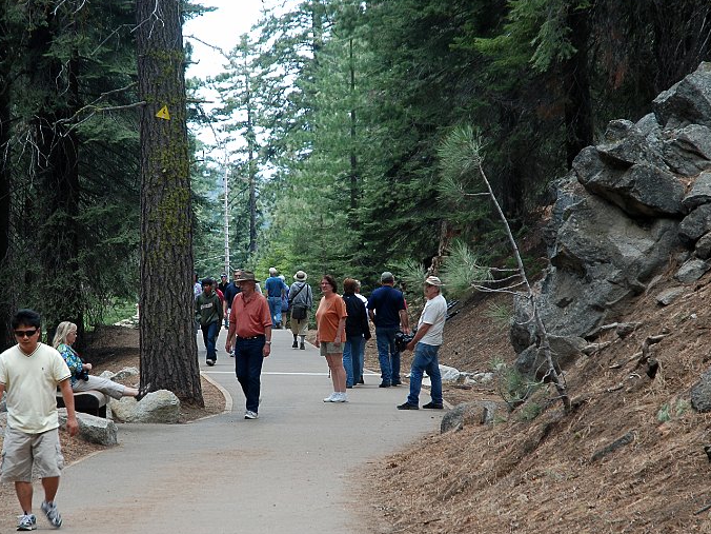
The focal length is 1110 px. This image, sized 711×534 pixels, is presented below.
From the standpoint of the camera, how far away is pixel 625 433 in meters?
7.44

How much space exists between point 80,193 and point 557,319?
18385 mm

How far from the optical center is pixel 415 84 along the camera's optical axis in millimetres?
25394

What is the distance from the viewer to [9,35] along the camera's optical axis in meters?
25.3

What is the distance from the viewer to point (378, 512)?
9359 mm

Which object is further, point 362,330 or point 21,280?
point 21,280

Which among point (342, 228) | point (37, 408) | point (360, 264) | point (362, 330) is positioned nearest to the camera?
point (37, 408)

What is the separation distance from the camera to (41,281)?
25.1 m

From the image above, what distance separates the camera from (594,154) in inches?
451

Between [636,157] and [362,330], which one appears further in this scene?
[362,330]

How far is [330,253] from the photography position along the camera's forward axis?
44.0 m

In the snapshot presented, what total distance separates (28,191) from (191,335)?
479 inches

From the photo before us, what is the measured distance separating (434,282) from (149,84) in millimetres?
5064

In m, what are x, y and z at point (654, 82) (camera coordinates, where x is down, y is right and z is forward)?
(-2.87, 4.66, 17.68)

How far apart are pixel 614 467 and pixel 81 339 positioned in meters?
22.5

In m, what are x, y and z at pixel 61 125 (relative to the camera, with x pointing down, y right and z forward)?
(-3.20, -6.67, 24.94)

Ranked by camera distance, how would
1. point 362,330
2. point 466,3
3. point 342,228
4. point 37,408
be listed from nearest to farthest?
point 37,408 < point 362,330 < point 466,3 < point 342,228

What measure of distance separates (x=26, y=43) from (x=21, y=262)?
5052 millimetres

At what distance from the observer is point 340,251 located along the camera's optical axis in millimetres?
42078

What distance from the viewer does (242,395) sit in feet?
64.3

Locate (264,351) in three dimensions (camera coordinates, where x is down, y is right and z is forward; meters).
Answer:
(1.20, -1.29, 15.73)

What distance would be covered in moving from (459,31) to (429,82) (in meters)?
1.30

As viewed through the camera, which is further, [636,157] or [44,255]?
[44,255]
